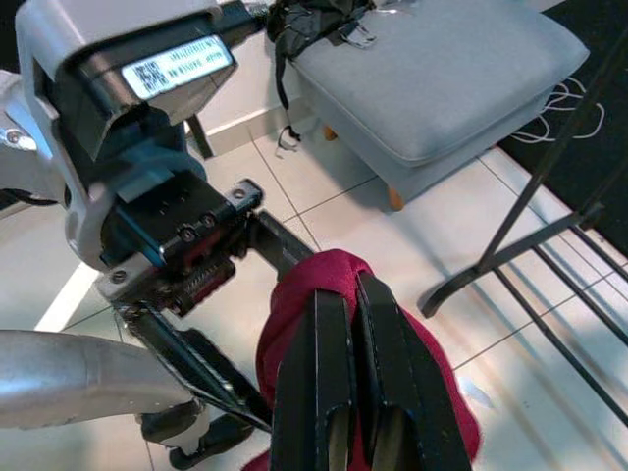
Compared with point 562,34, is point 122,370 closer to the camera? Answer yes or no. yes
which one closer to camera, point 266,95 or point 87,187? point 87,187
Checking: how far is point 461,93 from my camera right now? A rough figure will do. approx. 775 mm
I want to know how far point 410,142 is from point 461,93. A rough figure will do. approx. 149 mm
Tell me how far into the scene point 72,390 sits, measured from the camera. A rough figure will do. approx. 397 mm
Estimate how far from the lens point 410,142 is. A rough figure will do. approx. 753 mm
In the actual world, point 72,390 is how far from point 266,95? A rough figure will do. approx. 925 mm
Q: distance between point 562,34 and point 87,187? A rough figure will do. approx. 1020 mm
